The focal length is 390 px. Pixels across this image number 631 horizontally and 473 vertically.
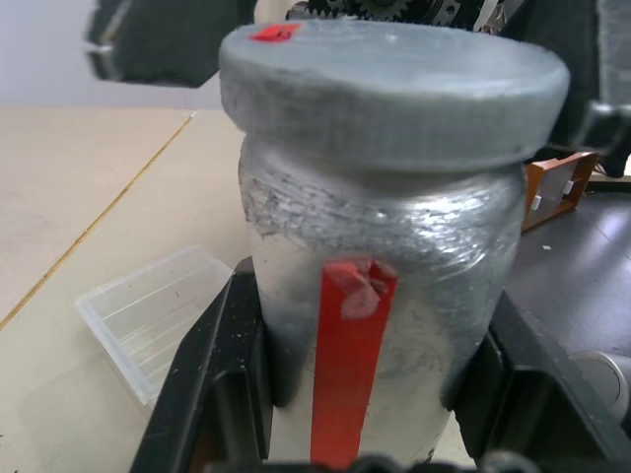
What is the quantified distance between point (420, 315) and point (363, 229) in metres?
0.016

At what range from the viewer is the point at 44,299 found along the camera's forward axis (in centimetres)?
29.3

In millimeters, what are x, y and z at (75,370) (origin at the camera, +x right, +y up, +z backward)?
(-152, -83, -240)

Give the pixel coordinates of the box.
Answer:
[149,315]

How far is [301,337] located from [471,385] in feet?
0.108

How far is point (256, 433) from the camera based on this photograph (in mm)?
66

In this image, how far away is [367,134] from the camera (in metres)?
0.052

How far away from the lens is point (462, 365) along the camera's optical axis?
66 millimetres

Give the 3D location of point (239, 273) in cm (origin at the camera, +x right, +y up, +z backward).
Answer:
(-1.5, -0.7, -7.7)

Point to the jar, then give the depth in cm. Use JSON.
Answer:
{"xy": [395, 296], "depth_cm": 5.6}

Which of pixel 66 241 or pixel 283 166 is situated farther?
pixel 66 241

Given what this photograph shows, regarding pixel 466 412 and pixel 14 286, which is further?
pixel 14 286

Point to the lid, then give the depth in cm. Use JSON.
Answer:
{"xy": [395, 89], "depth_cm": 5.0}

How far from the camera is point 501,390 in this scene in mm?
62

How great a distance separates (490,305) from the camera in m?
0.061

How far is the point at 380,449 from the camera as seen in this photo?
73 mm

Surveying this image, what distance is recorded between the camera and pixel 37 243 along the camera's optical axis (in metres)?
0.356

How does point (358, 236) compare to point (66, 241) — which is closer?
point (358, 236)

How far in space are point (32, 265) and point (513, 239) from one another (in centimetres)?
38.6
